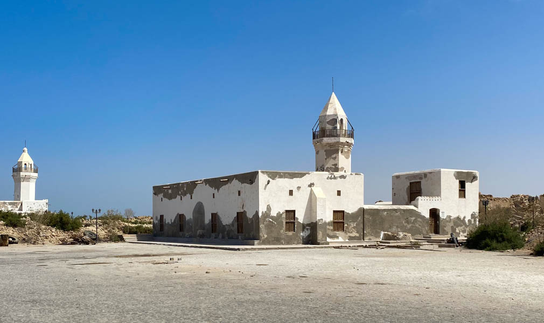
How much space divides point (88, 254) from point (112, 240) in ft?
45.0

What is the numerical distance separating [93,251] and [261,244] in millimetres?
8070

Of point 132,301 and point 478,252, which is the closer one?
point 132,301

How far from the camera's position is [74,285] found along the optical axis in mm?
11103

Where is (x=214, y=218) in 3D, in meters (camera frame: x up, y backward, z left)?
(-3.32, -30.88, 3.37)

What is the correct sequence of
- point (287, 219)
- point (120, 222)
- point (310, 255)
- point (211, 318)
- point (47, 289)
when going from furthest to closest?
point (120, 222) → point (287, 219) → point (310, 255) → point (47, 289) → point (211, 318)

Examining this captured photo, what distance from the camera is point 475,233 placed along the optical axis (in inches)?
1003

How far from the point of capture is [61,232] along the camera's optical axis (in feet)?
123

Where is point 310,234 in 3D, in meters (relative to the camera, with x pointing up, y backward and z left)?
(-3.90, -28.19, -2.06)

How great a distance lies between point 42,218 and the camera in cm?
3895

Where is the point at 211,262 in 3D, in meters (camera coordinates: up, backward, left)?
(-3.29, -17.04, 1.95)

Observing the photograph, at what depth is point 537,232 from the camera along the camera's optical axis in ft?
81.3

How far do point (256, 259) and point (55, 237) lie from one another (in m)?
22.0

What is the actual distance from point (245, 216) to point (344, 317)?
2081 centimetres

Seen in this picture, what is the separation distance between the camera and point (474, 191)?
32768 mm

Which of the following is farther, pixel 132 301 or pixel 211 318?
pixel 132 301

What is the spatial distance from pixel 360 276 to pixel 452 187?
21.0 m

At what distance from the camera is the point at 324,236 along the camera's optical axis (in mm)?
27880

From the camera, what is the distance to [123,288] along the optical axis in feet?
34.7

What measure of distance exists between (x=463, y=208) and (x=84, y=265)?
77.2ft

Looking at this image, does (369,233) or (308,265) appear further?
(369,233)

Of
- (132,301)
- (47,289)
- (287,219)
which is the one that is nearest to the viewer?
(132,301)

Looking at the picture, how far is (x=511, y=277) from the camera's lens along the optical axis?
12448 mm
